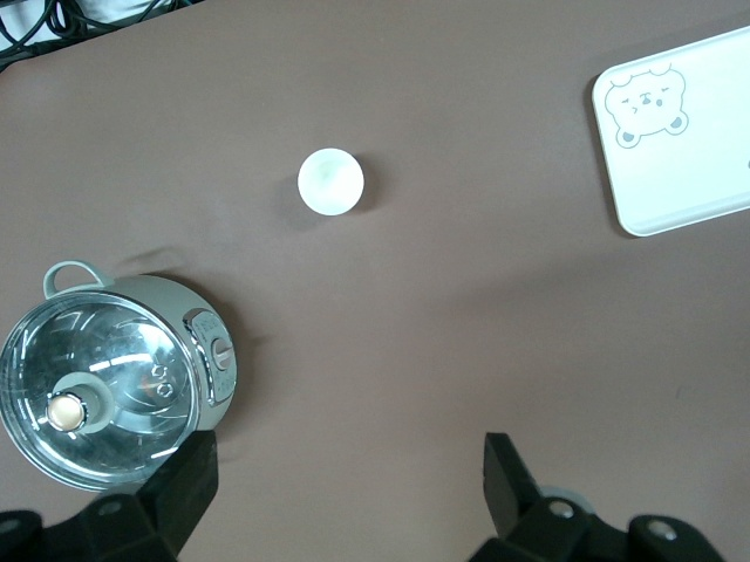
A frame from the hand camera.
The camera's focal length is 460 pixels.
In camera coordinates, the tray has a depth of 23.0 inches.
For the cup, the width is 3.2 inches.
